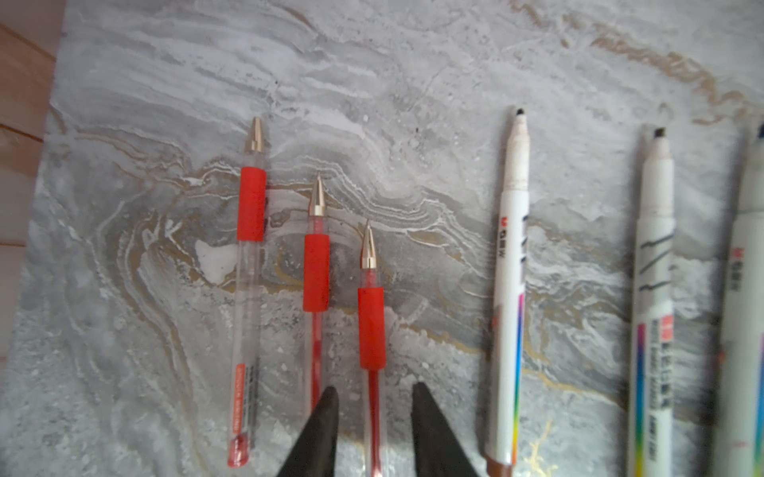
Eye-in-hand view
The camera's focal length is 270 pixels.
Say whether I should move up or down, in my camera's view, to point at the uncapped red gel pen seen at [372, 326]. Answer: Up.
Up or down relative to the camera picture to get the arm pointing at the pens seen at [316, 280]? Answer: Up.
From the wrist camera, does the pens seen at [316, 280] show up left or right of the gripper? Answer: Left.
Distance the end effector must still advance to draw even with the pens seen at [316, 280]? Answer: Around 1.2 inches.
